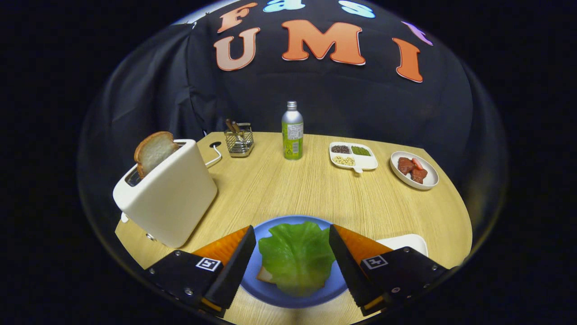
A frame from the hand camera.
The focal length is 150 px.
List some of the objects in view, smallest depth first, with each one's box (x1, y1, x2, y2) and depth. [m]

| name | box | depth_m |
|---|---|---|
| bread slice | [256, 266, 275, 284] | 0.170 |
| red meat piece | [398, 157, 416, 175] | 0.388 |
| green aluminum bottle | [281, 101, 303, 160] | 0.390 |
| white divided dish | [329, 142, 378, 173] | 0.425 |
| metal wire basket | [224, 123, 254, 157] | 0.472 |

